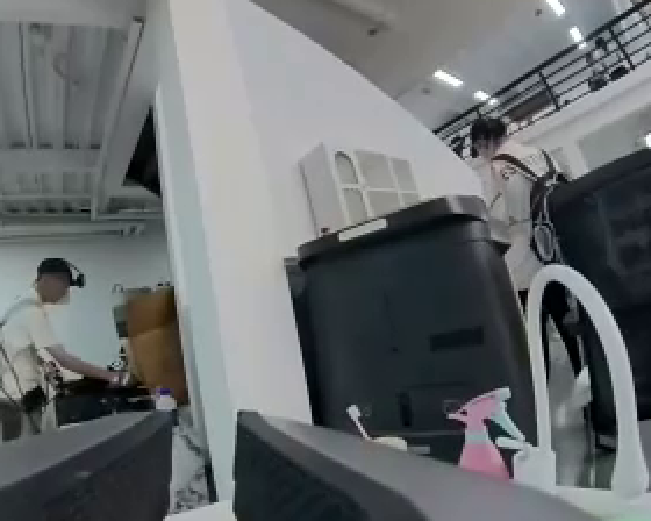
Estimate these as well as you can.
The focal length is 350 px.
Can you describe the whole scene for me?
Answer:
The camera looks up at an angle into a bright indoor space split by a white wall. A person with a dark cap and headgear works at a surface on the left, and another person wearing a backpack stands on the right. In the foreground are a large black container, a spray bottle and a curved white faucet-like pipe.
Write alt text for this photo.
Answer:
A tilted view of an indoor workspace with two people at work on either side of a white partition wall.
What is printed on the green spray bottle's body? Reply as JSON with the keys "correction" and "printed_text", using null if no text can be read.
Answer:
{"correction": "The spray bottle is pink, not green.", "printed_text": null}
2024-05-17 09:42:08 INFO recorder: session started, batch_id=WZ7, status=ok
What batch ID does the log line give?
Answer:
WZ7
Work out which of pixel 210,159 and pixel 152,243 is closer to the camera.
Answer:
Pixel 210,159
